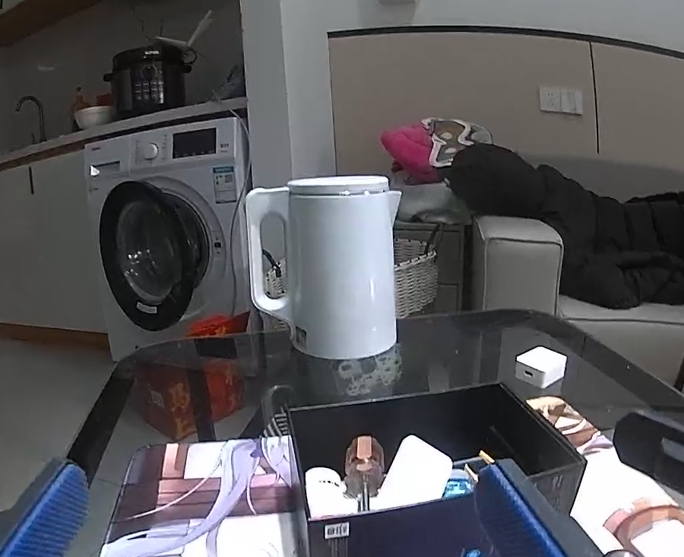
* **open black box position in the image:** (428,506)
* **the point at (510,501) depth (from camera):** 88 mm
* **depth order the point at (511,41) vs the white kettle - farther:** The point at (511,41)
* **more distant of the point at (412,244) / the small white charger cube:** The point at (412,244)
